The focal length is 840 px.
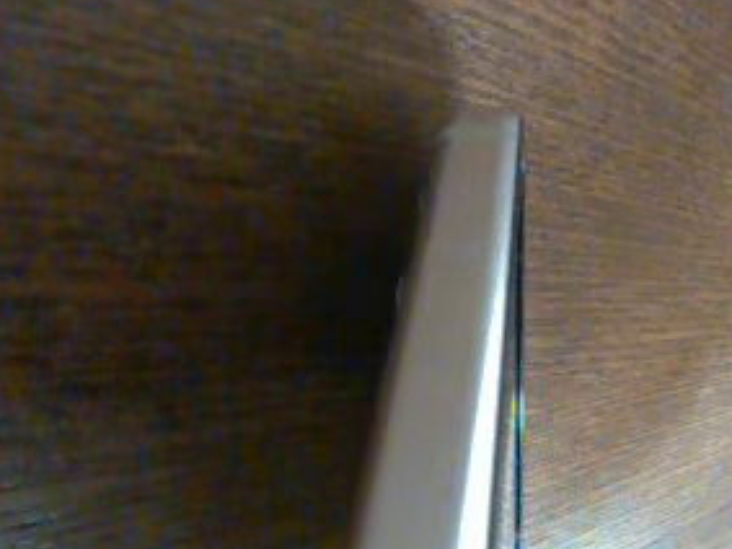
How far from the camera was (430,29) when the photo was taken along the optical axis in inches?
3.40

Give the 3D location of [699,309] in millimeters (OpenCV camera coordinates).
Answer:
(64, 7, 154)

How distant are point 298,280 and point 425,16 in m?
0.029

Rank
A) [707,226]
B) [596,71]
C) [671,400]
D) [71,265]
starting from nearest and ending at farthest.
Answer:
[71,265] < [596,71] < [707,226] < [671,400]

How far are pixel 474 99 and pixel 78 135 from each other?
4.3 centimetres

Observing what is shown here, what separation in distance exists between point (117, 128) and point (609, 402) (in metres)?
0.102

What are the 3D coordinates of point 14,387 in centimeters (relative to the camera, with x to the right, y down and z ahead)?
(-2.8, 0.9, 7.2)

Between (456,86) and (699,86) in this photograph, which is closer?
(456,86)

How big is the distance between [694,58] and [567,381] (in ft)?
0.174

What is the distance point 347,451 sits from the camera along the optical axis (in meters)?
0.102

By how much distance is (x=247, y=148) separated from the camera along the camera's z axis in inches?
3.05

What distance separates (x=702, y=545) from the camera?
0.218 metres

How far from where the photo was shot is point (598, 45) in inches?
4.10

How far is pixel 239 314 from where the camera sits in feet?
0.275

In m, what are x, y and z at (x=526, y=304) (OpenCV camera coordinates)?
(0.023, 0.004, 0.116)

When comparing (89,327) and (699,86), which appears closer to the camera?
(89,327)

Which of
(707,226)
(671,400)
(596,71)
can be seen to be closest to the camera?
(596,71)

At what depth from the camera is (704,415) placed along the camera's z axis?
0.589ft

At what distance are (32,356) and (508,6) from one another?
58 millimetres

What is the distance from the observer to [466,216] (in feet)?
0.269

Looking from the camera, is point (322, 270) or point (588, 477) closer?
point (322, 270)

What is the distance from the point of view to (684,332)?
0.154m

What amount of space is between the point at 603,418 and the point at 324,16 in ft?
0.314
